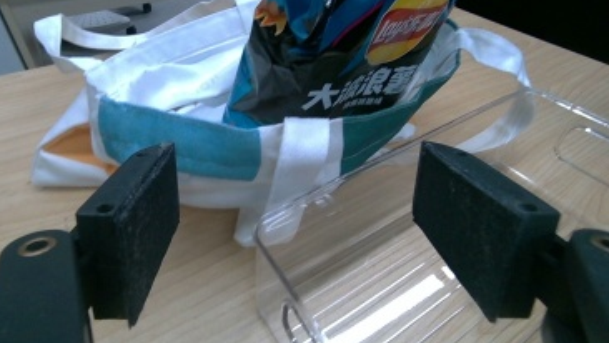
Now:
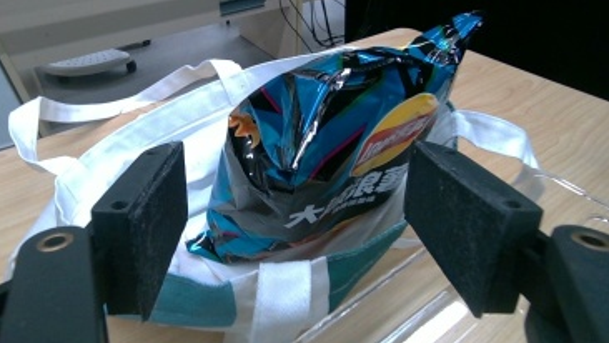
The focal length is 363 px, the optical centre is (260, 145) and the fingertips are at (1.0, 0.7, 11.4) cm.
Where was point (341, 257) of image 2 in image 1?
[355, 121]
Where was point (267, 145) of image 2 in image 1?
[293, 25]
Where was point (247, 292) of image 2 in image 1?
[272, 142]
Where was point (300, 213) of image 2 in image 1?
[318, 92]
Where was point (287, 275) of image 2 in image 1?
[309, 127]
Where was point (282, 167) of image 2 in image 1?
[307, 37]
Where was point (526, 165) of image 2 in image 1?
[520, 83]
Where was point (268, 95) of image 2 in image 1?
out of view
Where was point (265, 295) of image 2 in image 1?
[288, 145]
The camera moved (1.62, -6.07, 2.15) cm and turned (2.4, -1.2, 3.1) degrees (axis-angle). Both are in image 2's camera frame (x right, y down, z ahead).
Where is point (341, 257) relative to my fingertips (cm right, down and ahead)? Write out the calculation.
Match in image 1: (355, 121)
Lens distortion: small
Without the rotation = (355, 121) rotated by (-2.4, 1.2, -3.1) degrees = (362, 131)
Disparity in y = 131 - 257 = -126 px
Pixels from centre = 131 - 145 = -14 px
Depth = (focal length · move down - pixels from centre · move ahead) / disparity = (363 · (-6.07) - (-14) · 2.15) / (-126) = (-2203.41 - (-30.1)) / (-126) = -2173.31 / (-126) = 17.2 cm
Right of the camera = (x - centre x) · depth / focal length = (341 - 260) · 17.2 / 363 = 3.8 cm
Down from the camera = (y - centre y) · depth / focal length = (257 - 145) · 17.2 / 363 = 5.3 cm
From the fingertips = (right, down, depth) - fingertips = (3.8, 5.3, 17.2) - (1.0, 0.7, 11.4) = (2.8, 4.6, 5.8) cm
Between the fingers? no
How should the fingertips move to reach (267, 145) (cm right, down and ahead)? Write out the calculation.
Match in image 1: (293, 25)
Lens distortion: small
Without the rotation = (293, 25) rotated by (-2.4, 1.2, -3.1) degrees = (294, 40)
Disparity in y = 40 - 145 = -105 px
Pixels from centre = 40 - 145 = -105 px
Depth = (focal length · move down - pixels from centre · move ahead) / disparity = (363 · (-6.07) - (-105) · 2.15) / (-105) = (-2203.41 - (-225.75)) / (-105) = -1977.66 / (-105) = 18.8 cm
Right of the camera = (x - centre x) · depth / focal length = (267 - 260) · 18.8 / 363 = 0.4 cm
Down from the camera = (y - centre y) · depth / focal length = (145 - 145) · 18.8 / 363 = 0.0 cm
From the fingertips = (right, down, depth) - fingertips = (0.4, 0.0, 18.8) - (1.0, 0.7, 11.4) = (-0.6, -0.7, 7.4) cm
Between the fingers? no
